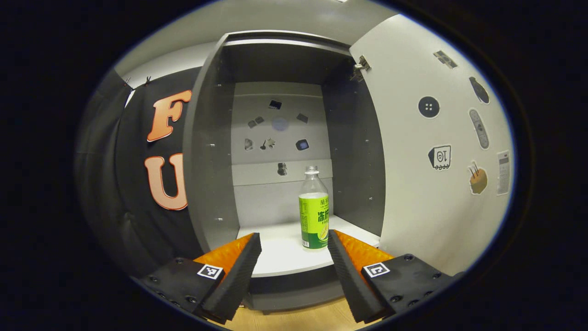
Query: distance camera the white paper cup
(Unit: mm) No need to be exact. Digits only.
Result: not in frame
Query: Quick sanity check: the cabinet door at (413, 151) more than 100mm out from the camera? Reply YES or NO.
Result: YES
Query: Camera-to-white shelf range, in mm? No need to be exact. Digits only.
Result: 258
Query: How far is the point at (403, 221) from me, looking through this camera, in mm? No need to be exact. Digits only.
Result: 204
